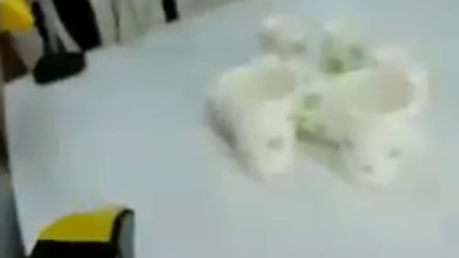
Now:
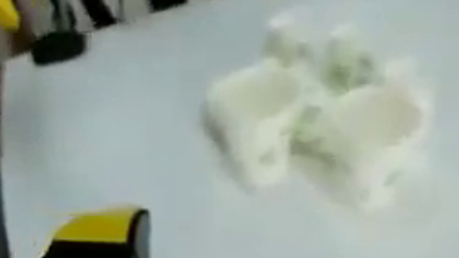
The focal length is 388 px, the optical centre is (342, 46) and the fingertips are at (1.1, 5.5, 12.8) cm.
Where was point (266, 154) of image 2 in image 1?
[273, 139]
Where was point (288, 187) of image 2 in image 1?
[295, 172]
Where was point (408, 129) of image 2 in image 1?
[404, 100]
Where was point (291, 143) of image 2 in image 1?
[297, 130]
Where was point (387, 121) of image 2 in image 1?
[383, 94]
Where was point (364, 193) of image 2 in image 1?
[367, 168]
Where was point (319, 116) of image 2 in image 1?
[320, 103]
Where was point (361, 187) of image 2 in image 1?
[363, 163]
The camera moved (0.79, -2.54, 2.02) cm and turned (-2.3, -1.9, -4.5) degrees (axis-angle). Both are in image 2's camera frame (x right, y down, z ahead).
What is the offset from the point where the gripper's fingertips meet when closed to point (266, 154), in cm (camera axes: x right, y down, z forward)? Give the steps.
Same point in image 1: (273, 139)
Lens distortion: small
Without the rotation = (273, 139) rotated by (2.3, 1.9, 4.5) degrees = (280, 117)
Disparity in y = 117 - 154 = -37 px
Pixels from centre = 117 - 46 = 71 px
Depth = (focal length · move down - pixels from centre · move ahead) / disparity = (388 · (-2.54) - 71 · 2.02) / (-37) = (-985.52 - 143.42) / (-37) = -1128.94 / (-37) = 30.5 cm
Right of the camera ≈ -6.3 cm
Down from the camera ≈ 8.9 cm
Offset = (right, down, depth) - fingertips = (-6.3, 8.9, 30.5) - (1.1, 5.5, 12.8) = (-7.4, 3.4, 17.7) cm
Is that point where the fingertips would close? no
